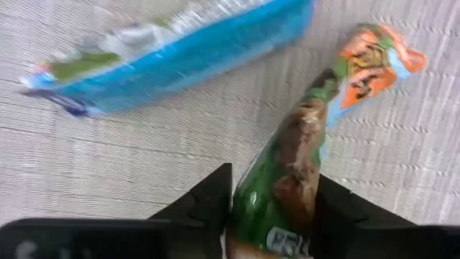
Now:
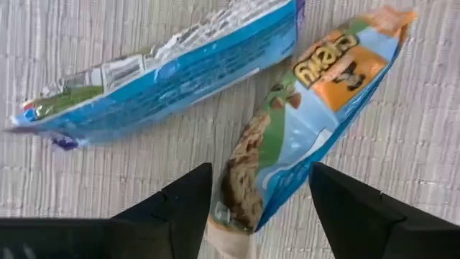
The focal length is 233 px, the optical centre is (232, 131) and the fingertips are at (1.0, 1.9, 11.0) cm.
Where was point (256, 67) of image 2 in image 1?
[271, 44]
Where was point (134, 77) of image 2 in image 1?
[152, 47]
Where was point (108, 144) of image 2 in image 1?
[119, 113]
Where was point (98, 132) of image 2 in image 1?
[111, 101]
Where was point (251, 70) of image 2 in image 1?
[266, 47]
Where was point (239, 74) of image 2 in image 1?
[255, 50]
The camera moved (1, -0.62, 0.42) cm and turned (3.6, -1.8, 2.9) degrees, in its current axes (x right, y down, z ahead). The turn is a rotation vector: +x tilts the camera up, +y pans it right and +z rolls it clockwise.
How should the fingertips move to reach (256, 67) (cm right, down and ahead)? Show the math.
In image 1: (271, 44)
Lens distortion: small
With the camera's turn undone = (271, 44) rotated by (-3.6, 1.8, -2.9) degrees = (274, 58)
Parallax in x = 274 - 256 = 18 px
Pixels from centre = 274 - 232 = 42 px
Depth = (focal length * move right - pixels from centre * move ahead) / parallax = (233 * 1 - 42 * 0.42) / 18 = (233 - 17.64) / 18 = 215.36 / 18 = 12.0 cm
Right of the camera = (x - centre x) * depth / focal length = (256 - 232) * 12.0 / 233 = 1.2 cm
Down from the camera = (y - centre y) * depth / focal length = (67 - 131) * 12.0 / 233 = -3.3 cm
Offset = (right, down, depth) - fingertips = (1.2, -3.3, 12.0) - (1.0, 1.9, 11.0) = (0.2, -5.2, 1.0) cm
Is that point where the fingertips would close? no
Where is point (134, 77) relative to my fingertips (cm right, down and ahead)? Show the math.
In image 1: (152, 47)
Lens distortion: small
With the camera's turn undone = (152, 47) rotated by (-3.6, 1.8, -2.9) degrees = (158, 68)
Parallax in x = 158 - 134 = 24 px
Pixels from centre = 158 - 232 = -74 px
Depth = (focal length * move right - pixels from centre * move ahead) / parallax = (233 * 1 - (-74) * 0.42) / 24 = (233 - (-31.08)) / 24 = 264.08 / 24 = 11.0 cm
Right of the camera = (x - centre x) * depth / focal length = (134 - 232) * 11.0 / 233 = -4.6 cm
Down from the camera = (y - centre y) * depth / focal length = (77 - 131) * 11.0 / 233 = -2.5 cm
Offset = (right, down, depth) - fingertips = (-4.6, -2.5, 11.0) - (1.0, 1.9, 11.0) = (-5.6, -4.4, 0.0) cm
Is that point where the fingertips would close? no
